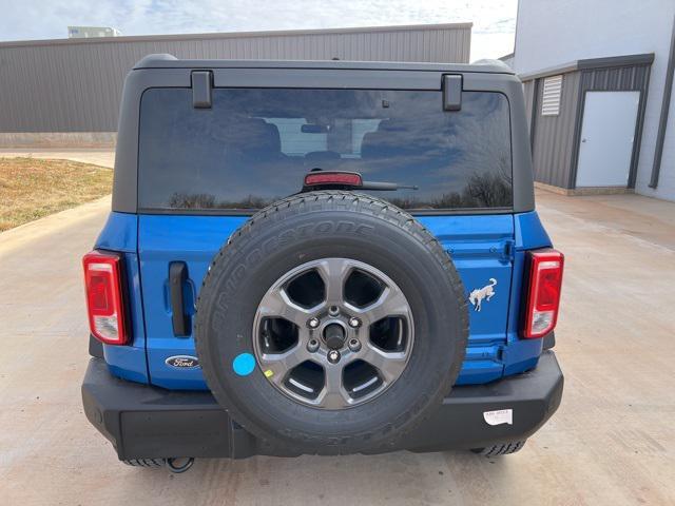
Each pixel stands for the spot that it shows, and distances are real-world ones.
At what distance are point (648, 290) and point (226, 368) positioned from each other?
207 inches

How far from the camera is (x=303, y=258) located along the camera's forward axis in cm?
165

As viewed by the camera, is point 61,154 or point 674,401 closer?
point 674,401

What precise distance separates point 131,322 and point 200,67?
1.03m

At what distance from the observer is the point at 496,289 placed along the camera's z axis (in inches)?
79.7

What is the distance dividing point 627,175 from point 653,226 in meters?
3.98

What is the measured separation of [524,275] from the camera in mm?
2043

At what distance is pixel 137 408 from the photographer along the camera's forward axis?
1956mm

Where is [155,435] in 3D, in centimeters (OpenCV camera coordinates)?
(-72, 73, 197)

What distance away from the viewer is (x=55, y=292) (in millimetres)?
5289

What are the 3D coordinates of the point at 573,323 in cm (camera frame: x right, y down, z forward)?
(214, 64, 452)

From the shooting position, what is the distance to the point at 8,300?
505 cm

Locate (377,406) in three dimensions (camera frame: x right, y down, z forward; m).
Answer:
(0.14, 0.54, 1.75)

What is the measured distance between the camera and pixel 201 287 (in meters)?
1.71

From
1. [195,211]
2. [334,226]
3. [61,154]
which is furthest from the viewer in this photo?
[61,154]

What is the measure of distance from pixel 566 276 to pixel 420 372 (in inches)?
188

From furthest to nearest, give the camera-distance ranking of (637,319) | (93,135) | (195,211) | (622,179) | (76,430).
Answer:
(93,135) > (622,179) > (637,319) > (76,430) > (195,211)

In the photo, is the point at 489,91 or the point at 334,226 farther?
the point at 489,91

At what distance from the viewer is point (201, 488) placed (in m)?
2.45

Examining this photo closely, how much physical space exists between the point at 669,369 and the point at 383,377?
119 inches

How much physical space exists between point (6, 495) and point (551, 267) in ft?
9.00

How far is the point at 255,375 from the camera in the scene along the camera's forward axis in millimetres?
1737

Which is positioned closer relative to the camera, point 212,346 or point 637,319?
point 212,346
